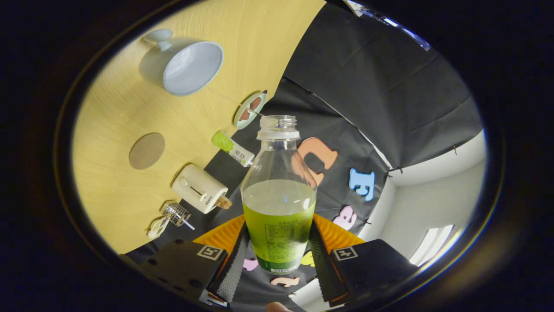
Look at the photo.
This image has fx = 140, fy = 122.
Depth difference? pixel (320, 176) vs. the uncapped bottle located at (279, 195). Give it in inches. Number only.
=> 30.5
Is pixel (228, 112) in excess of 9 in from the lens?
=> yes
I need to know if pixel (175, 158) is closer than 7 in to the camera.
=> no
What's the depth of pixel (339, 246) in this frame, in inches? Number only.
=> 3.0
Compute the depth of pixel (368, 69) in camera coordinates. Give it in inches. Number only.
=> 21.5
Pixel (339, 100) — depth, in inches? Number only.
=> 33.5
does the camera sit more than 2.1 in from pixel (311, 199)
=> yes
